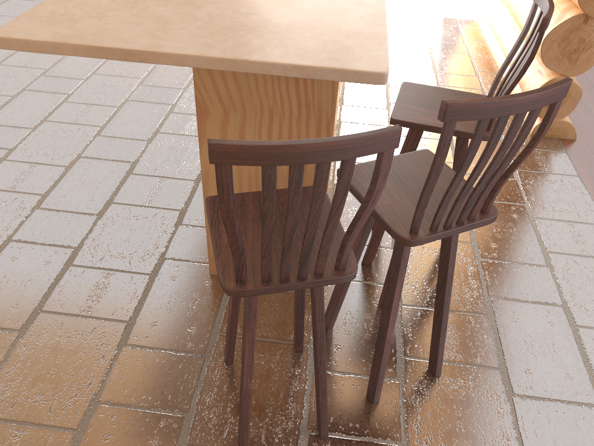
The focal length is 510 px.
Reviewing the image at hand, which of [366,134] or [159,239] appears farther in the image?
[159,239]

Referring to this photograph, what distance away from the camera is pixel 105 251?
104 inches

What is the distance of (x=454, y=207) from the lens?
150 cm

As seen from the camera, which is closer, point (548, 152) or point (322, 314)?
point (322, 314)

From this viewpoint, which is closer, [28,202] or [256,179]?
[256,179]

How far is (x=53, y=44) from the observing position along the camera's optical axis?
1.51 meters

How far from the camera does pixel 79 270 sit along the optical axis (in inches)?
99.8

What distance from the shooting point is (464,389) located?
2122mm

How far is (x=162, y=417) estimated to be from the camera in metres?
1.96

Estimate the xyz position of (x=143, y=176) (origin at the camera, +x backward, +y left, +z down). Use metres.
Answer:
(-3.17, 0.95, -0.28)

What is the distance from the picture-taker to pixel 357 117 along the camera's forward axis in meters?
3.90

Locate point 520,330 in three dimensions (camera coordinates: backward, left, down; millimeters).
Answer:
(-2378, -1031, 495)

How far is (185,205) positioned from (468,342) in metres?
1.69

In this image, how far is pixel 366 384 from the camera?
2117mm

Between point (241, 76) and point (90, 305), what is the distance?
4.18ft

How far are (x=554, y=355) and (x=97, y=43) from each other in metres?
2.19

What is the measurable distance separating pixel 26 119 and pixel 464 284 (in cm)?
312

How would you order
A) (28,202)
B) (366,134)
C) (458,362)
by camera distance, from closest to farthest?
1. (366,134)
2. (458,362)
3. (28,202)

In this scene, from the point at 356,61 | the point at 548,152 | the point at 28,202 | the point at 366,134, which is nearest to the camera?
the point at 366,134

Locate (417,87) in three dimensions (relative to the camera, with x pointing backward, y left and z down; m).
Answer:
(-2.34, -0.55, -0.62)

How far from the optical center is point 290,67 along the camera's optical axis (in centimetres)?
148

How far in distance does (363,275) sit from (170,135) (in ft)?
5.85

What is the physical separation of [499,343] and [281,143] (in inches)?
69.0
